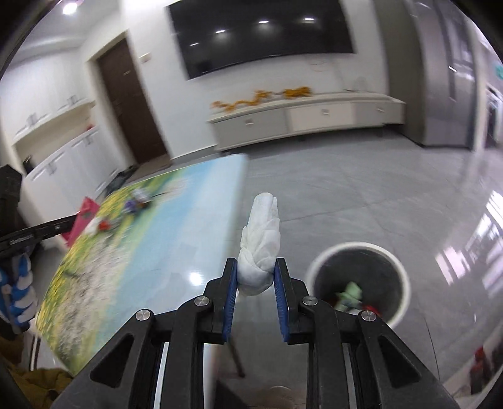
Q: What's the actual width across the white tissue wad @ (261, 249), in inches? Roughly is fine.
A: 1 inch
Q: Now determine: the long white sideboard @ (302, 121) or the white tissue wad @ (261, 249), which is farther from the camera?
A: the long white sideboard
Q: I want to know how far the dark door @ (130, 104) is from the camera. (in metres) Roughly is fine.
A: 1.97 metres
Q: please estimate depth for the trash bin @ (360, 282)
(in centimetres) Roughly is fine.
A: 48 centimetres
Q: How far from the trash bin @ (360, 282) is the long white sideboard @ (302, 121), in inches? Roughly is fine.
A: 53 inches
